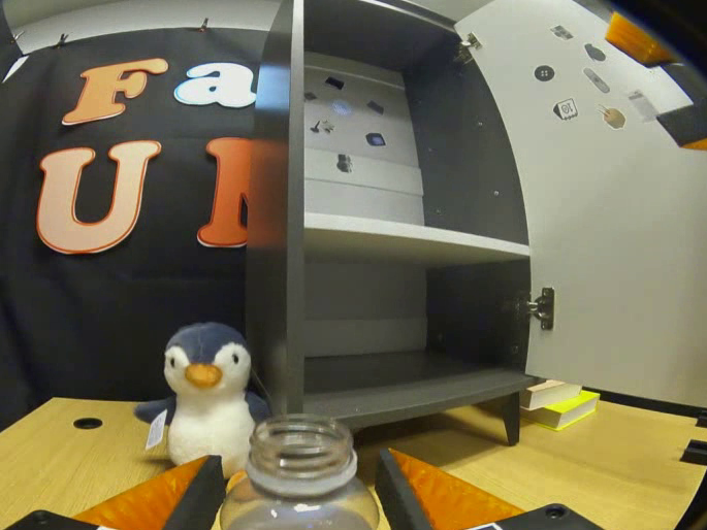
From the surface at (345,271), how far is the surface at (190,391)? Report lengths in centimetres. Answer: roughly 35.0 cm
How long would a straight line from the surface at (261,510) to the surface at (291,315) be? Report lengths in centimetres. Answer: roughly 19.9 cm
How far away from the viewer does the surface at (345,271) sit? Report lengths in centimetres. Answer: roughly 57.5 cm
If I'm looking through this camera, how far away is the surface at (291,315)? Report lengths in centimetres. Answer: roughly 27.3 cm
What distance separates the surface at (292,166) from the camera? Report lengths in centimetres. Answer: roughly 28.2 cm
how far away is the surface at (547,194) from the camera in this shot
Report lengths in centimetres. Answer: roughly 39.9 cm
